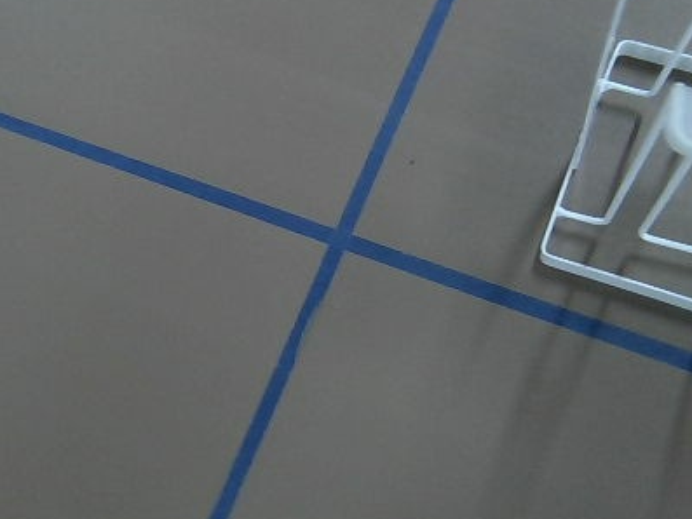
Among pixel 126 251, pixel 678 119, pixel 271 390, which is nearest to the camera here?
pixel 678 119

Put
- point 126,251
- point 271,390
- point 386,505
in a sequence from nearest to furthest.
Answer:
1. point 386,505
2. point 271,390
3. point 126,251

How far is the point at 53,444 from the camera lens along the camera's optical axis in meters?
0.449

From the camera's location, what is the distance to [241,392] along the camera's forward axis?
17.36 inches

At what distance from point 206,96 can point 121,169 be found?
7.1 centimetres

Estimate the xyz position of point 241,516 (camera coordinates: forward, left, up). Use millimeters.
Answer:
(421, 55, -135)

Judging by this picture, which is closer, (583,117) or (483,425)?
(483,425)

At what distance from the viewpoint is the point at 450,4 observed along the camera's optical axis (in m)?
0.491

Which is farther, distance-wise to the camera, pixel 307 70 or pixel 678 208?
pixel 307 70

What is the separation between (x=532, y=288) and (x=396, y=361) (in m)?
0.081

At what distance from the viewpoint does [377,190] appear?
46.3 cm

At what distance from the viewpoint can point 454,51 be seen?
48.1 cm

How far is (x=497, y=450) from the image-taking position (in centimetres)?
41.2

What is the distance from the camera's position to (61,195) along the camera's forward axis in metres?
0.496

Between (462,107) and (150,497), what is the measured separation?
11.02 inches

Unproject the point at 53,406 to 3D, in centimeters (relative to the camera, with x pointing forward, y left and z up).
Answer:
(45.6, 16.9, -8.5)

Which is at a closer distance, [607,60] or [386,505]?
[386,505]

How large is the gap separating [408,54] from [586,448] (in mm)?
243

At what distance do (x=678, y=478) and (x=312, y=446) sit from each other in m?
0.177

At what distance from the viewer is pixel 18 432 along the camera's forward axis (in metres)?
0.455

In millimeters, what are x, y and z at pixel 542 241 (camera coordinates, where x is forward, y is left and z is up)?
(432, -102, 10)

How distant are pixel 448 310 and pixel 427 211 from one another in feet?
0.190

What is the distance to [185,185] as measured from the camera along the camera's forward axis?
19.07 inches
